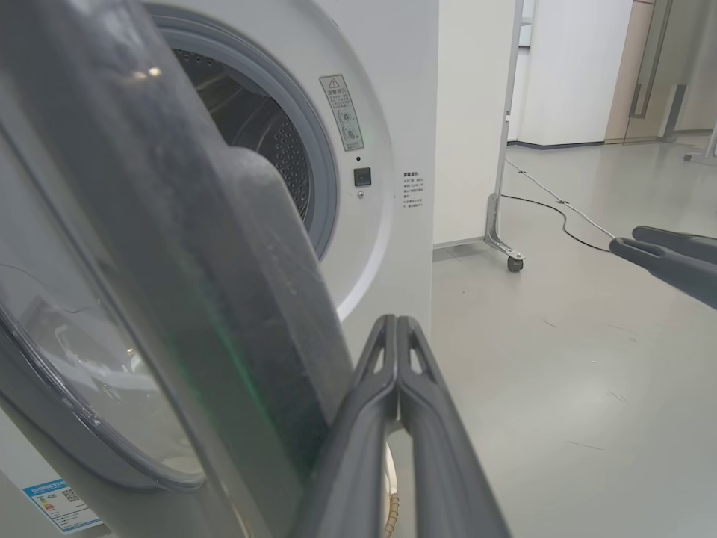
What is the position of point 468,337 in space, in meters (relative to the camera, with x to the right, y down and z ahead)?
(0.300, 0.185, 0.957)

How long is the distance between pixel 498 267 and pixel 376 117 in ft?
3.379

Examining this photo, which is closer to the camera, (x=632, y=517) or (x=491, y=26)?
(x=632, y=517)

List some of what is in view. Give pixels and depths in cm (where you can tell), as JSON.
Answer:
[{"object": "thin black cable", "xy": [562, 217]}, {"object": "small black caster", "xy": [515, 265], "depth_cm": 121.0}, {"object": "glossy grey floor", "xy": [584, 403], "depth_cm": 76.8}]

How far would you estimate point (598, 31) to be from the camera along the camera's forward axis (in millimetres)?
2498

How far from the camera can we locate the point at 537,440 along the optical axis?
0.682 meters

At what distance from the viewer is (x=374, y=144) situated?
434 mm

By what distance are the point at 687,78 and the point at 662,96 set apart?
262 millimetres

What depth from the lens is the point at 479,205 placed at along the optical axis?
1197 millimetres

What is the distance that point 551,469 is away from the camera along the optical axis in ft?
2.050

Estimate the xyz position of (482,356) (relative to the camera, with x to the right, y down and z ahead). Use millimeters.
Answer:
(316, 222, 895)

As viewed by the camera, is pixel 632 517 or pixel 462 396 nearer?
pixel 632 517

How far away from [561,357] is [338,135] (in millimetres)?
823

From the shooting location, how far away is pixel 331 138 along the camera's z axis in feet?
1.377

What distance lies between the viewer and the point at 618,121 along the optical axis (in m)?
2.855

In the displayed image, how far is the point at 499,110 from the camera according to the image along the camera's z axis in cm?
106.7

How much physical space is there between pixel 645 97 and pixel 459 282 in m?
2.987
